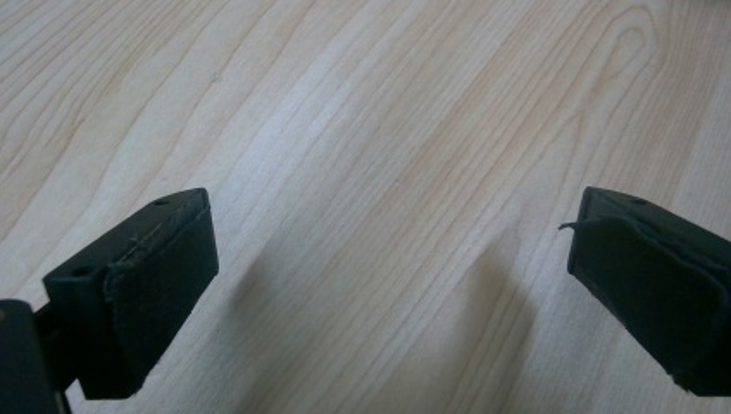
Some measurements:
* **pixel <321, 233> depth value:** 11 cm
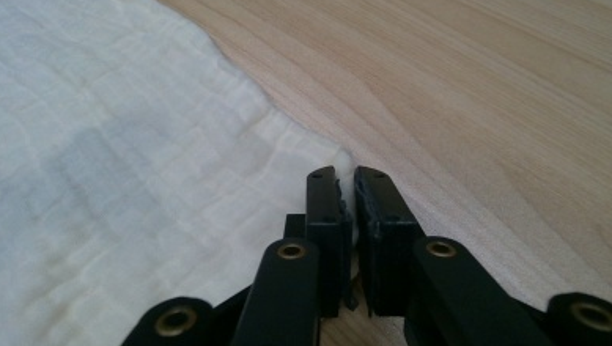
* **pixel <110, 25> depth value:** 17 cm
